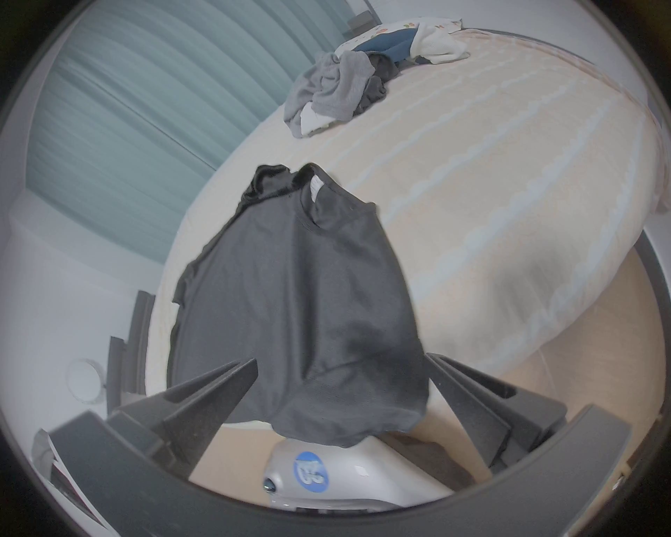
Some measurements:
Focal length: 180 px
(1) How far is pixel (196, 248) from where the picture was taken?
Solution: approx. 0.503 meters
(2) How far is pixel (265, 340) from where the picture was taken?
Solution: approx. 0.190 meters
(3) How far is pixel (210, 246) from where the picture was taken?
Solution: approx. 0.392 meters
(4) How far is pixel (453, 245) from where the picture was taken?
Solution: approx. 0.119 meters
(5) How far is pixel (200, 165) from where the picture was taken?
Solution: approx. 1.236 meters
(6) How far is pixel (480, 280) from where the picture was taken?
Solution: approx. 0.101 meters
